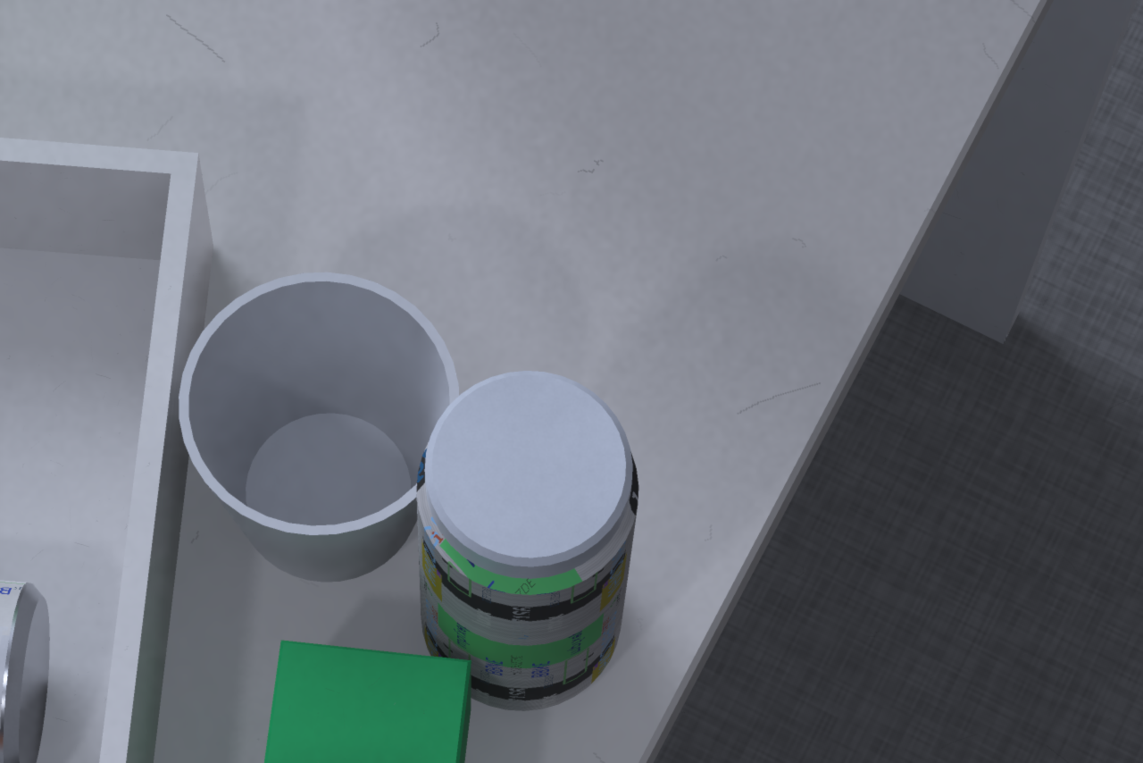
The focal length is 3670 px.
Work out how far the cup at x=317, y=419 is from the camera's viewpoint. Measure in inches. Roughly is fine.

In camera coordinates, the cup at x=317, y=419 has a depth of 47 inches.

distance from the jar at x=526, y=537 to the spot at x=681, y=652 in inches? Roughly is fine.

The real-world distance between the jar at x=526, y=537 and the spot at x=681, y=652 is approximately 6 inches.

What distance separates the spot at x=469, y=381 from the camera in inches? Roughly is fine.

The range from the camera to the spot at x=469, y=381 is 48 inches.

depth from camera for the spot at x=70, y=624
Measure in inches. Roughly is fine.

Relative to the camera, the spot at x=70, y=624 sits at a depth of 46 inches.

